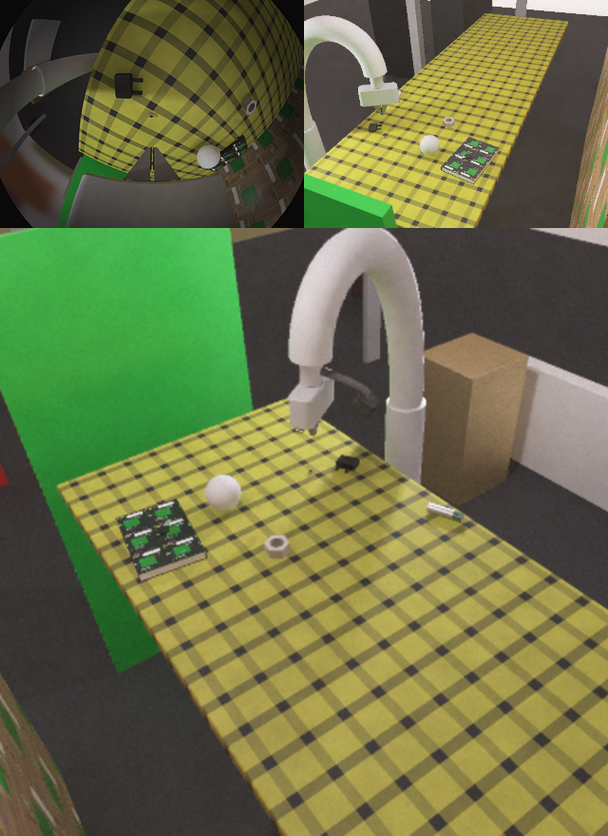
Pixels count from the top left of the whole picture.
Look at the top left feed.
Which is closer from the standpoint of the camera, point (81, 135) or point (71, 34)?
point (81, 135)

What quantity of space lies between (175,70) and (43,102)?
7.755ft

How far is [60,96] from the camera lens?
43.68 inches

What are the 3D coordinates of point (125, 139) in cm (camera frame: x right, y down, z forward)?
(-6.7, 6.5, 24.8)

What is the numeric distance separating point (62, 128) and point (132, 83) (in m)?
2.239

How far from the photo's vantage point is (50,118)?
1.369m

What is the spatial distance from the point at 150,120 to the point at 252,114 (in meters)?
0.293

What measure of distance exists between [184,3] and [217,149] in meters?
0.316

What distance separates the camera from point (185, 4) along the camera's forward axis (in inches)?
3.45

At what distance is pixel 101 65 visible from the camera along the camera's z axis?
0.494 ft

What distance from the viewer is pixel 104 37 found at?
29.42 inches

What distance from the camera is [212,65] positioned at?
0.144m

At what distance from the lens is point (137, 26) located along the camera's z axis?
117 mm

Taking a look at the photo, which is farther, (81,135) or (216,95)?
(81,135)

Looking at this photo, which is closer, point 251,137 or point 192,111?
point 192,111

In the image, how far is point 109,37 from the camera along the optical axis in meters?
0.125

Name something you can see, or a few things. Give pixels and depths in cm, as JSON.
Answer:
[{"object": "nut", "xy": [151, 116], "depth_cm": 20.3}, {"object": "book", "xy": [232, 152], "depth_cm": 25.7}, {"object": "ball", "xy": [208, 156], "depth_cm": 20.6}, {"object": "plug", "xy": [126, 85], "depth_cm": 15.5}]

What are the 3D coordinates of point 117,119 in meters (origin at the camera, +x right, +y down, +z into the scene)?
(-0.074, 0.011, 0.212)
